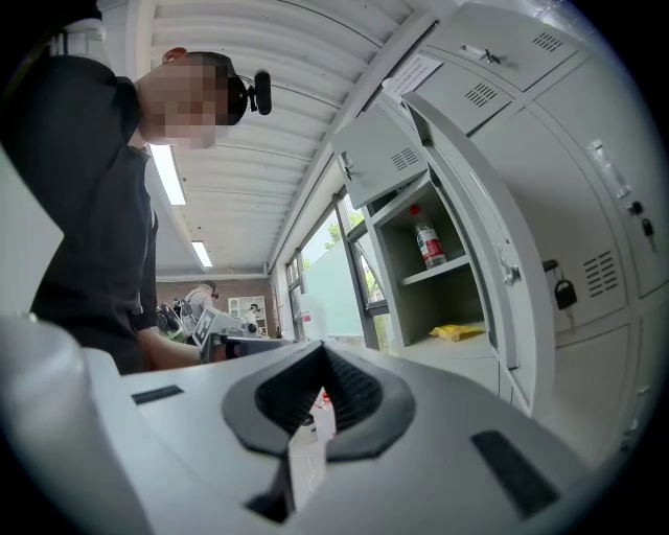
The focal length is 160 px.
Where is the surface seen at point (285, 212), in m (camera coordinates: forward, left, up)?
(2.784, 0.834, 0.982)

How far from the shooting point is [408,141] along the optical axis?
393mm

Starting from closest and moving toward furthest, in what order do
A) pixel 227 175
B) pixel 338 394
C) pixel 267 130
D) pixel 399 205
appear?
pixel 338 394
pixel 399 205
pixel 267 130
pixel 227 175

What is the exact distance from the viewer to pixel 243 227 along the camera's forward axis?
285.5 cm

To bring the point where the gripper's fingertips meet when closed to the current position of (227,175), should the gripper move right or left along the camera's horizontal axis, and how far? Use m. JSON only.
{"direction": "left", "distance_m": 1.357}

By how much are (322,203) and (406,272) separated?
2.05 meters

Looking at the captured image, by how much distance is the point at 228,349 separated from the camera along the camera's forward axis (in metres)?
0.18

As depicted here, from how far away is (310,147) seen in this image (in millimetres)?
1671

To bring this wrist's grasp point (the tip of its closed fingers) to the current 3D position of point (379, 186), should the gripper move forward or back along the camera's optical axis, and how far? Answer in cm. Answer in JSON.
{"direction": "forward", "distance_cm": 34.0}

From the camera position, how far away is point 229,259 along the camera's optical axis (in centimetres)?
399.7

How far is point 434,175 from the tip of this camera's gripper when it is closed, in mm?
464

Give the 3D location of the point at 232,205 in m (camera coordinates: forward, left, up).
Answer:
(2.243, 1.600, 0.983)

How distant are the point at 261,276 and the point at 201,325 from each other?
4891 millimetres

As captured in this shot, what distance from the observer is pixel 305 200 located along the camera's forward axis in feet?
7.57

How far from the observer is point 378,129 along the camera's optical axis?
46.5cm

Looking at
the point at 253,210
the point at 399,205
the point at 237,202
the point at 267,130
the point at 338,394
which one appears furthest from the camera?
the point at 253,210

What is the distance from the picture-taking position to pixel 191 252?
2903 millimetres

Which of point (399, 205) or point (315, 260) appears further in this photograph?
point (315, 260)

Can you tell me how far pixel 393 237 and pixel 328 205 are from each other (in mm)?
2001

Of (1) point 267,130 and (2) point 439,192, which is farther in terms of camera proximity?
(1) point 267,130

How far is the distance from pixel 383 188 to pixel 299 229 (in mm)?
2577

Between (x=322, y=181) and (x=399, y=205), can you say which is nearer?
(x=399, y=205)

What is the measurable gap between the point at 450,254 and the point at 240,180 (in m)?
2.43

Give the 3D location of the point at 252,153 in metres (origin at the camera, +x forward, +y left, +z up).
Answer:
(1.531, 0.932, 1.338)

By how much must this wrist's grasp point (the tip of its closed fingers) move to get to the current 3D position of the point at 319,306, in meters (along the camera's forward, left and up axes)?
(1.481, 0.113, -0.369)

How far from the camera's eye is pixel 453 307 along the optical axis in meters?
0.62

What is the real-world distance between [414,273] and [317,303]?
3.851ft
